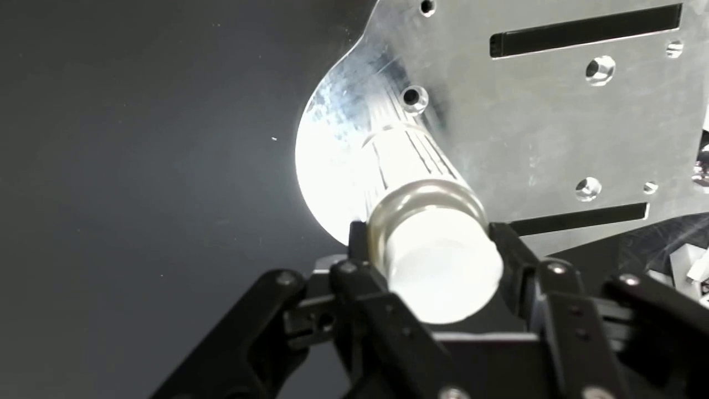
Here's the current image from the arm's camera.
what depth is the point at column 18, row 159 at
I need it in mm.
Estimated at 251mm.
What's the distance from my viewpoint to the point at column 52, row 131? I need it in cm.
It's roughly 24.4cm from the lens.
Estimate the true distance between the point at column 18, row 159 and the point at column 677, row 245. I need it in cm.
About 70.2cm.
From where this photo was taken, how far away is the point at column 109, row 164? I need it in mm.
254mm.
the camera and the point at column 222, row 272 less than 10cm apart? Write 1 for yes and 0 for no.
0
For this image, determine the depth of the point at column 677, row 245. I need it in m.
Estimated at 0.540m.
